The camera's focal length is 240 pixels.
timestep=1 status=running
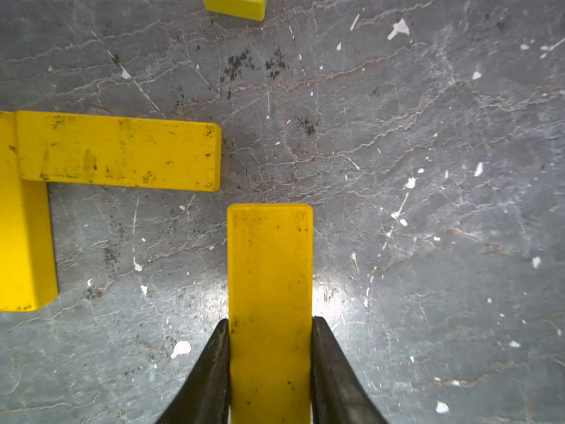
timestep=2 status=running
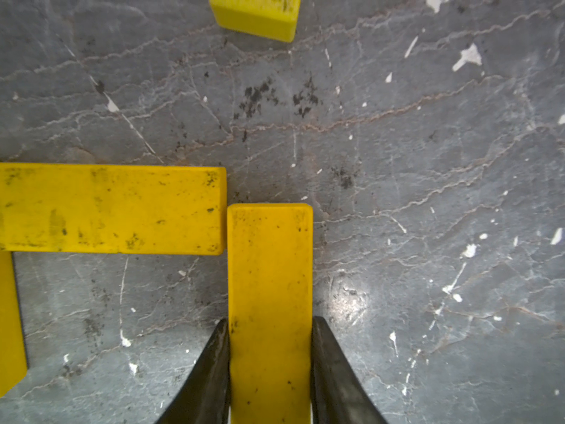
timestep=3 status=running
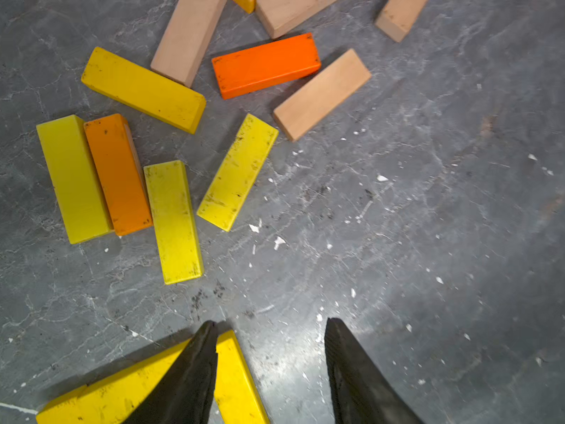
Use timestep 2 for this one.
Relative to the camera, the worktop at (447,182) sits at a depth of 0.099 metres.
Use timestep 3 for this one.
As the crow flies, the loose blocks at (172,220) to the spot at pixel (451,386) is 0.287 metres.
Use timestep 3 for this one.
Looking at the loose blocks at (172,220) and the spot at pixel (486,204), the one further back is the spot at pixel (486,204).
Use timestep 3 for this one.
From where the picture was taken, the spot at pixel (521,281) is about 0.242 metres away.
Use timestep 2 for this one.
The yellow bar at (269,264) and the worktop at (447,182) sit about 0.078 metres from each other.
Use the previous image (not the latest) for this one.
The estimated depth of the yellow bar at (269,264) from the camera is 0.081 metres.
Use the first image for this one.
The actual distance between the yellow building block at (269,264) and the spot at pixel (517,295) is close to 0.155 metres.
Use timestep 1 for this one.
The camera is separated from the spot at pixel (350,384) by 0.065 metres.
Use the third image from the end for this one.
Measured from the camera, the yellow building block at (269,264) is 0.077 metres away.
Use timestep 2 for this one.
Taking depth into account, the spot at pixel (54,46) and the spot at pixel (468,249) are 0.180 metres apart.
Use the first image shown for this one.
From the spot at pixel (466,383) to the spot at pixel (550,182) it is 0.116 metres.
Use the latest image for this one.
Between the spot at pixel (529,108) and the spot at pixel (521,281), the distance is 0.160 metres.
